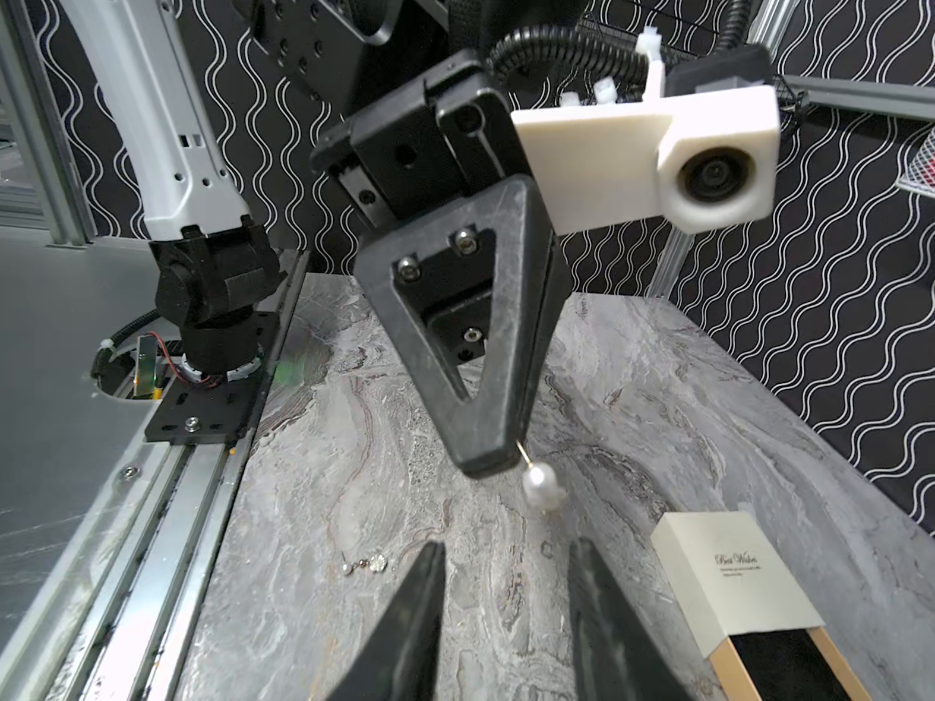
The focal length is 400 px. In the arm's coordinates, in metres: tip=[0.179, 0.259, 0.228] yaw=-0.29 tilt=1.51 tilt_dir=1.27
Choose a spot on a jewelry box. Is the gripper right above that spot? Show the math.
Jewelry box: at (729, 568)
Where the gripper would land: below the picture
Gap right in the picture ≈ 0.223 m
Gap up in the picture ≈ 0.138 m
Picture right, in the arm's axes = (cos(yaw), sin(yaw)) = (cos(-0.29), sin(-0.29)) = (0.958, -0.286)
Picture up, in the arm's axes = (-sin(yaw), cos(yaw)) = (0.286, 0.958)
Move = gap right · picture right + gap up · picture up = 0.223 · (0.958, -0.286) + 0.138 · (0.286, 0.958) = (0.253, 0.068) m
Target = tip + move = (0.179, 0.259) + (0.253, 0.068) = (0.432, 0.327) m
Length of the move = √(0.253² + 0.068²) = 0.262 m
Lined up (within 0.02 m)? 0.262 ≥ 0.02, so no
